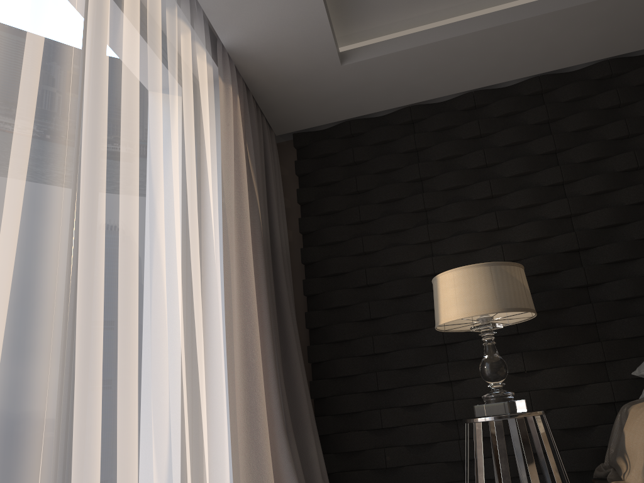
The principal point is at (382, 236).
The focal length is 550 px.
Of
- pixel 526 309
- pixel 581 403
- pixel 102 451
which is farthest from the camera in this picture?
pixel 581 403

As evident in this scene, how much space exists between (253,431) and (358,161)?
5.82ft

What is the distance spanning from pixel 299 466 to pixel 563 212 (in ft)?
6.27

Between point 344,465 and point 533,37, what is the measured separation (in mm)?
2535

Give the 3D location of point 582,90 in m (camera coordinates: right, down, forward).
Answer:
(1.17, -0.85, 3.23)

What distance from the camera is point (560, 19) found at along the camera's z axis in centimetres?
287

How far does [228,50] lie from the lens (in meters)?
2.81

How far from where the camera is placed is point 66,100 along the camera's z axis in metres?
1.40

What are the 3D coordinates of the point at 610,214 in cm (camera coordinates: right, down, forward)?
(123, -11, 299)

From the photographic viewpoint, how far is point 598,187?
10.0 feet

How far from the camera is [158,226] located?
179cm

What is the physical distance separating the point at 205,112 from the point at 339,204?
1180mm

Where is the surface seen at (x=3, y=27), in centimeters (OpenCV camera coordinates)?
(-86, -47, 125)

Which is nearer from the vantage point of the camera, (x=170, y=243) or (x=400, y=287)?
(x=170, y=243)

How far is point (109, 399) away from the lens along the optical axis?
4.74ft

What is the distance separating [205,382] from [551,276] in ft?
6.09

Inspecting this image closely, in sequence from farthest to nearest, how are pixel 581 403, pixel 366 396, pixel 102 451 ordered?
pixel 366 396, pixel 581 403, pixel 102 451

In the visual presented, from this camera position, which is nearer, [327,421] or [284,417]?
[284,417]

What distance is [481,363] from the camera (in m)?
2.46

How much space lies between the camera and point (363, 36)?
3099 mm

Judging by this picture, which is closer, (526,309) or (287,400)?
(526,309)

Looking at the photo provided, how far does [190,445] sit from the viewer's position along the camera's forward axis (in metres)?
1.93

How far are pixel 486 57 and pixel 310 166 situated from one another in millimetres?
1276
